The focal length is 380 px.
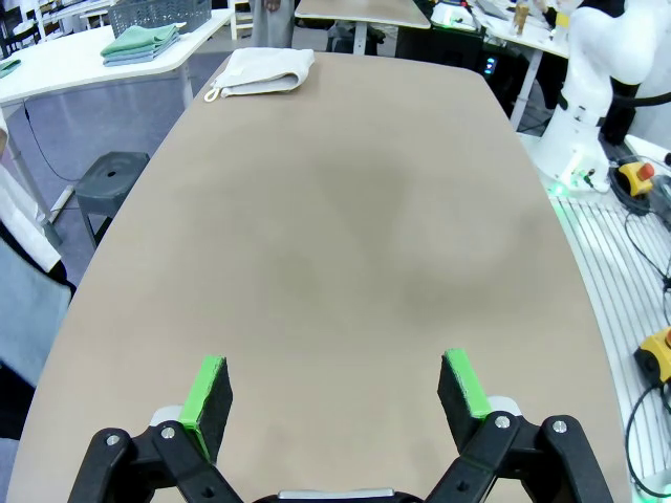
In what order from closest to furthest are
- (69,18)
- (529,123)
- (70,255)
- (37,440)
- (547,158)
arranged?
(37,440) < (547,158) < (70,255) < (529,123) < (69,18)

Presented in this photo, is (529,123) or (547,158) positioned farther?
(529,123)

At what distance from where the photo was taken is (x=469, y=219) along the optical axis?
46.0 cm

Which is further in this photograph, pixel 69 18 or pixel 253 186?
pixel 69 18

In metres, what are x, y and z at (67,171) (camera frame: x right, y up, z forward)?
(-1.665, 0.541, 1.915)

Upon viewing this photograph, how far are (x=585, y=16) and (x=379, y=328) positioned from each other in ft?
2.38

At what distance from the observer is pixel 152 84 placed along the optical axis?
2656 millimetres

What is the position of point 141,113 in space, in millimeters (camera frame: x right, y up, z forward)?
(-1380, 1029, 2332)

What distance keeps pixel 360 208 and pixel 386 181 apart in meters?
0.07

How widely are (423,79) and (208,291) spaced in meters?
0.63

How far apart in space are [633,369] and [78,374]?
770mm

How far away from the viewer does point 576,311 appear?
0.38 meters

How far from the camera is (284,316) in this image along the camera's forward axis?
14.14 inches

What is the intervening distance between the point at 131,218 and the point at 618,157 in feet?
3.79

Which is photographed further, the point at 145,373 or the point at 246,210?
the point at 246,210

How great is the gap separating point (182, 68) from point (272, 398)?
3.283 feet

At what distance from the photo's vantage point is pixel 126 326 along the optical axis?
33.8 cm

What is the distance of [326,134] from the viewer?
1.855 feet

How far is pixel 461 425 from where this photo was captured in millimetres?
103

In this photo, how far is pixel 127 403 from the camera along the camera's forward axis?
288 mm

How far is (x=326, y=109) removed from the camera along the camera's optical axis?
616 millimetres

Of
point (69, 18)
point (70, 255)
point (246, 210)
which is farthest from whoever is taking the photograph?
point (69, 18)

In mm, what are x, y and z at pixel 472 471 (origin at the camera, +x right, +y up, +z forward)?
(32, -49, 74)
